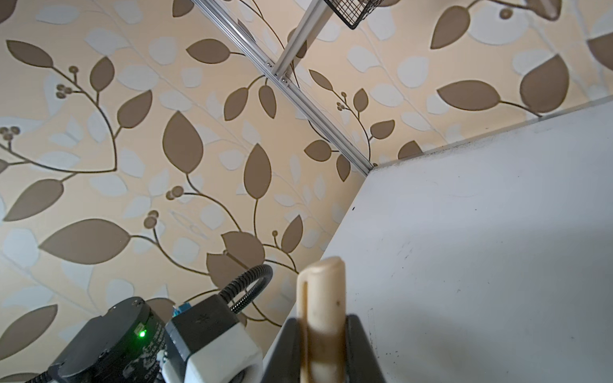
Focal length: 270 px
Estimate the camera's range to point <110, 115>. 66.9 centimetres or so.
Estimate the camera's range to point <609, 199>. 28.8 centimetres or so.
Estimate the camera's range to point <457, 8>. 41.4 centimetres or so.
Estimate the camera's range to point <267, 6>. 66.1 centimetres or so.
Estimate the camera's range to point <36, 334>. 59.2 centimetres or so.
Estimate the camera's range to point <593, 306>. 25.0 centimetres or so.
